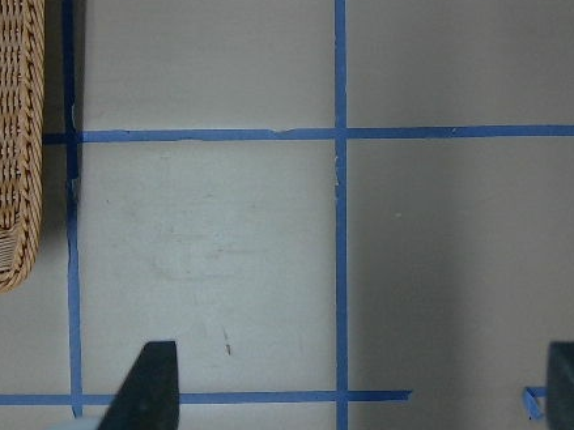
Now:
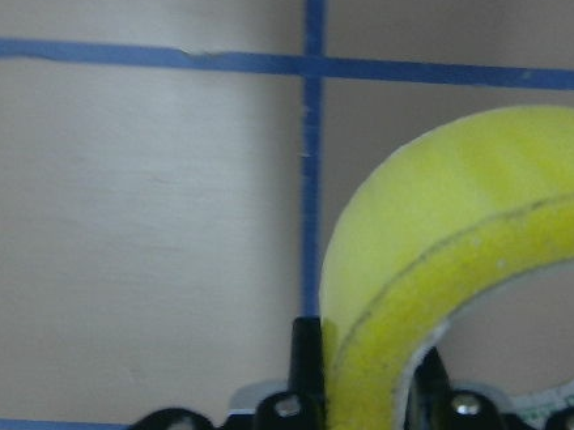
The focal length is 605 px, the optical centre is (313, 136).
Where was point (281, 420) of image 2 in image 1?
on the gripper
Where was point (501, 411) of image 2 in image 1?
on the gripper
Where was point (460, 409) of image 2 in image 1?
on the gripper
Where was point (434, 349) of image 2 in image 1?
on the gripper
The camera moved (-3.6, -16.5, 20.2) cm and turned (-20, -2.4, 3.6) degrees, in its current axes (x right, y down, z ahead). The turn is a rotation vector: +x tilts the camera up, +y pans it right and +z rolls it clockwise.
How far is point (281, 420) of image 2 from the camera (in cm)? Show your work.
Match in image 1: it moves with the camera, so can't triangulate
Estimated depth ≈ 10.9 cm
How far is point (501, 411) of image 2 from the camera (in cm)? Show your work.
Match in image 1: it moves with the camera, so can't triangulate
Estimated depth ≈ 11.5 cm
